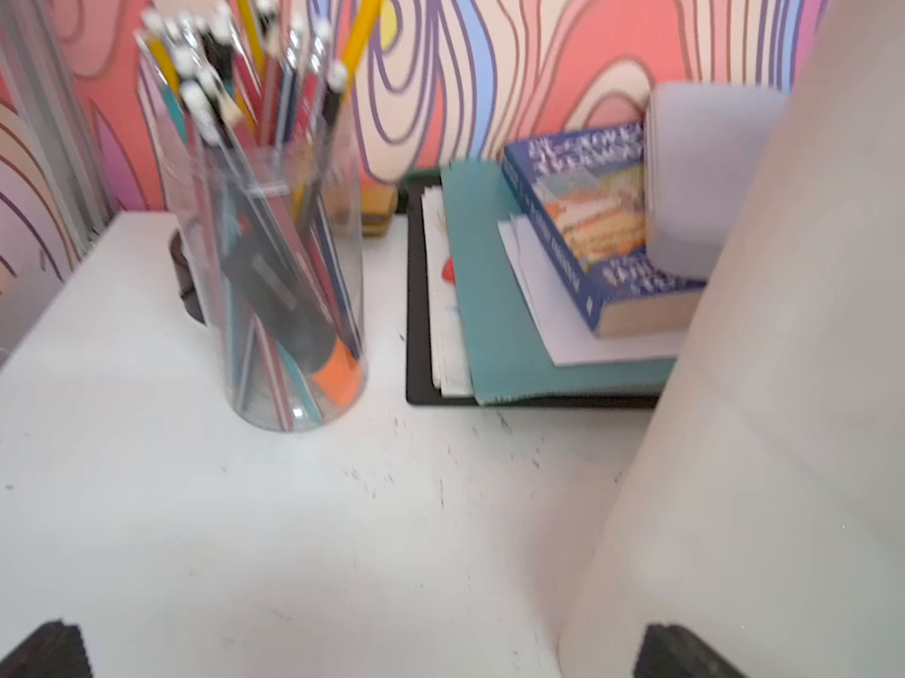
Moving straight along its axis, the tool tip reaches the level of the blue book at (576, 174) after 33.6 cm.
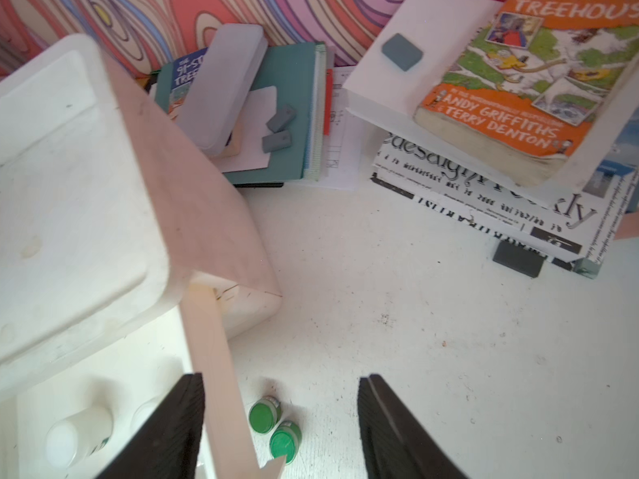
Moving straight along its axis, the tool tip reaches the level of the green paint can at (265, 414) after 14.1 cm.
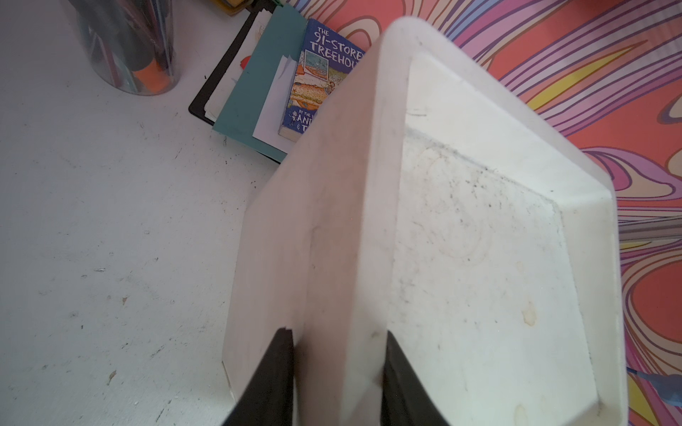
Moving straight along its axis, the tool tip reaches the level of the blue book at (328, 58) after 36.9 cm.
